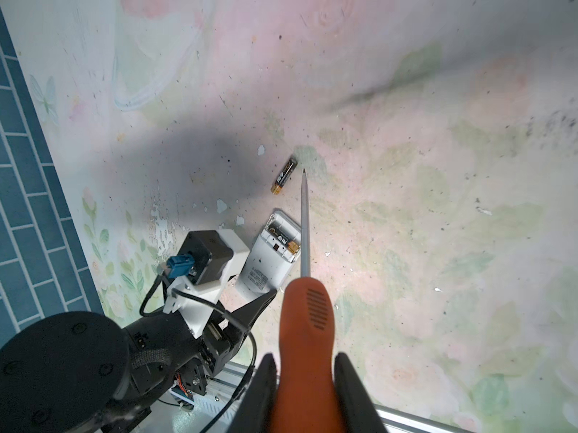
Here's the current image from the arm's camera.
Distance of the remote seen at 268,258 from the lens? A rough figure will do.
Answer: Measured from the camera, the remote seen at 268,258 is 306 millimetres away.
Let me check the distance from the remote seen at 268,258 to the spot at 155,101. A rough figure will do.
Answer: The spot at 155,101 lies at a distance from the remote seen at 268,258 of about 271 millimetres.
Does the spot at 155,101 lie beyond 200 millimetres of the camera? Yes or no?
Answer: yes
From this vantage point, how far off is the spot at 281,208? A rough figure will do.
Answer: The depth of the spot at 281,208 is 297 millimetres.
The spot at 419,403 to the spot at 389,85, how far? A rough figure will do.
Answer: In the real scene, the spot at 419,403 and the spot at 389,85 are separated by 312 millimetres, point to point.
